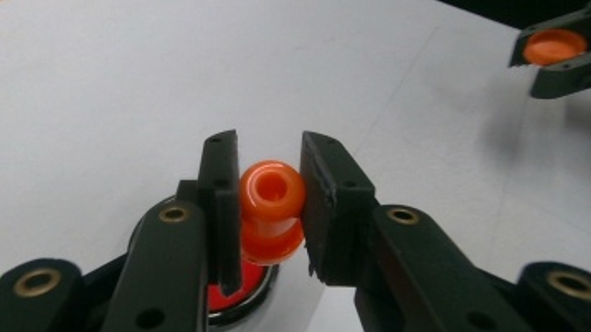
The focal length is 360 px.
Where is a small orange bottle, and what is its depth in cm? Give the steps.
Location: (271, 185)
Endpoints: (272, 161), (272, 263)
Size in pixels = 263 − 161 = 102 px
True size ≈ 3.1 cm
Distance from the camera = focal length × true size / size in pixels = 360 × 3.1 / 102 = 10.9 cm
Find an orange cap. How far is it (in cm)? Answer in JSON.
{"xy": [557, 45], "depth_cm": 21.3}
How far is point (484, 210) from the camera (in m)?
0.22
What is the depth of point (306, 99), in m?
0.26
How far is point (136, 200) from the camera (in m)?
0.19
